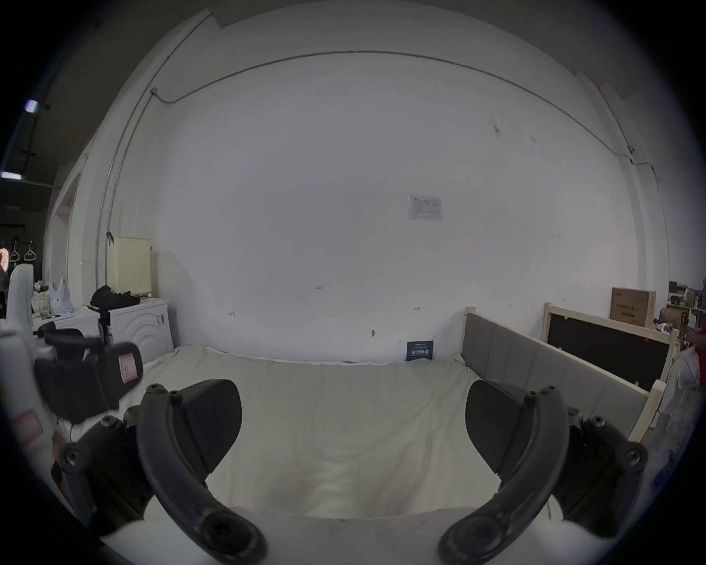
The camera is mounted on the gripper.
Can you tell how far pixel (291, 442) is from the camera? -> About 53 centimetres from the camera.
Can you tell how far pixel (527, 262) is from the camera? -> About 123 centimetres from the camera.
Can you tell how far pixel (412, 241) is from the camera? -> About 124 centimetres from the camera.
